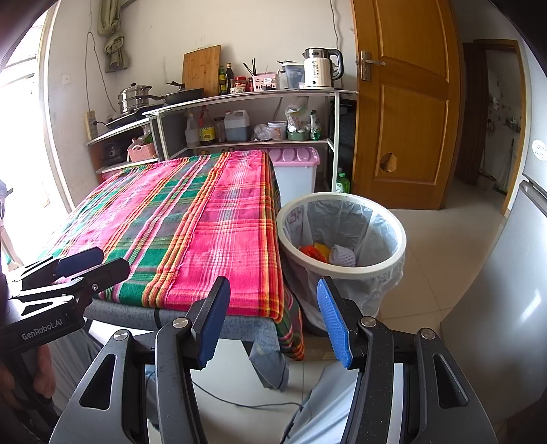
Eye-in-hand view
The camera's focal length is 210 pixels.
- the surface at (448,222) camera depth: 112.8 cm
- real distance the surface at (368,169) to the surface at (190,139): 119.5 cm
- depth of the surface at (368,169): 113.5 cm
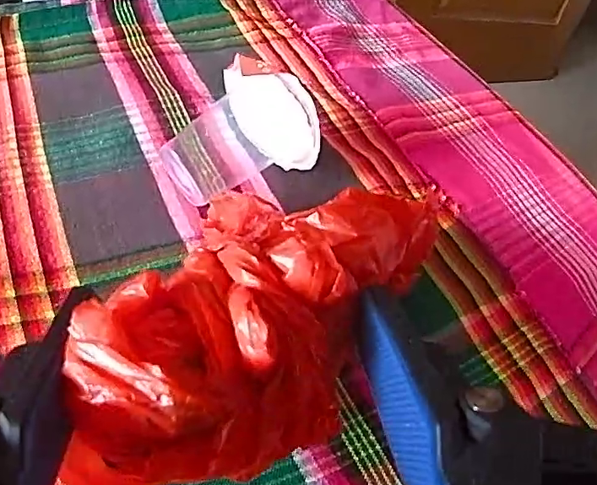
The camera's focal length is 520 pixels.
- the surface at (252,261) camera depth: 10.9 cm
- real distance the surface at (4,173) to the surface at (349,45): 19.4 cm
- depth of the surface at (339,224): 12.4 cm
